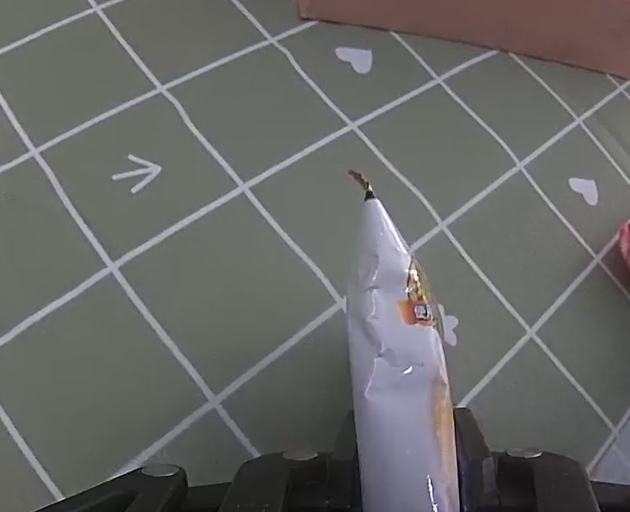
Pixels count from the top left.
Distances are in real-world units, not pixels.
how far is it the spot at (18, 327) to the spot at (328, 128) 126 mm
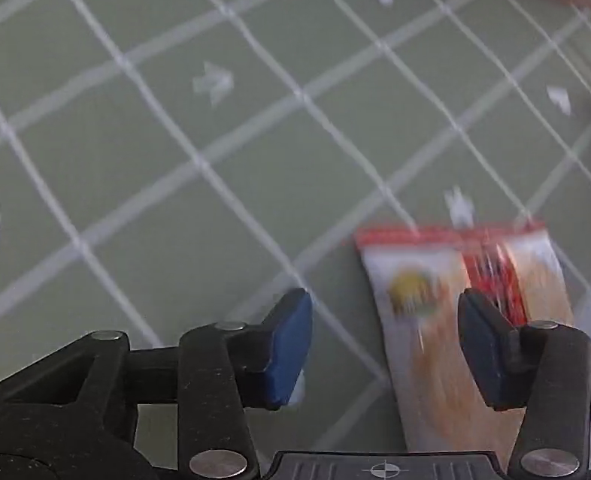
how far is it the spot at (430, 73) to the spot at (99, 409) 210 mm
